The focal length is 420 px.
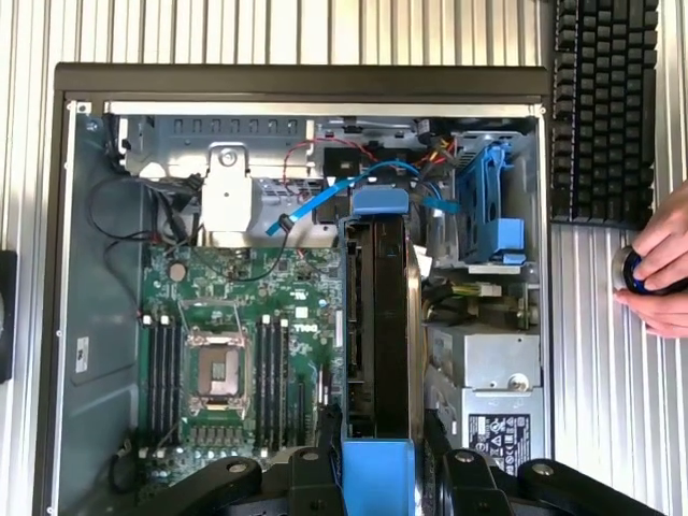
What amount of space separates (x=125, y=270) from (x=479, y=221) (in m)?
0.371

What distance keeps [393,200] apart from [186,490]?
0.295 ft

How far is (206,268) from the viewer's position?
0.495m

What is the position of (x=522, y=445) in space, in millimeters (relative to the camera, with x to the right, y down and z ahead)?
(145, 147, 338)

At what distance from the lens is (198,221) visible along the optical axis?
20.18 inches

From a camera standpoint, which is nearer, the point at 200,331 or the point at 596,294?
the point at 200,331

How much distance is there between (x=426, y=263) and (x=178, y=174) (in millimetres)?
265

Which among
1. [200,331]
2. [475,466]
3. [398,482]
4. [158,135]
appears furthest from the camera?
[200,331]

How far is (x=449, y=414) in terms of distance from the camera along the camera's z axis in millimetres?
379

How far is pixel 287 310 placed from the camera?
1.617ft

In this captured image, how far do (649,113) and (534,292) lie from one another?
0.309m

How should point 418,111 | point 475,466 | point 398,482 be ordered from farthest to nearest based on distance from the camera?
point 418,111 → point 398,482 → point 475,466

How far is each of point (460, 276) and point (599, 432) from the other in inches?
11.09

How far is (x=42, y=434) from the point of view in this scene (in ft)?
1.096

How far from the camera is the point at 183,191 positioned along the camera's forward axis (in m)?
0.415

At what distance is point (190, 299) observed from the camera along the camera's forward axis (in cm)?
48.9

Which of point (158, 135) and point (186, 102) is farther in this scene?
point (158, 135)

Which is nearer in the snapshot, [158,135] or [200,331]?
[158,135]

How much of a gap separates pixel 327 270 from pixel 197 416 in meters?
0.225

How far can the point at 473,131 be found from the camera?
0.366 m

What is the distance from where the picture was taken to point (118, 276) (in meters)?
0.438

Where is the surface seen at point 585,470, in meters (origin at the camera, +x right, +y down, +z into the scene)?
(0.292, 0.250, 0.504)

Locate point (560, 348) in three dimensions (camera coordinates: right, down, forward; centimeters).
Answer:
(26.7, 10.5, 51.6)
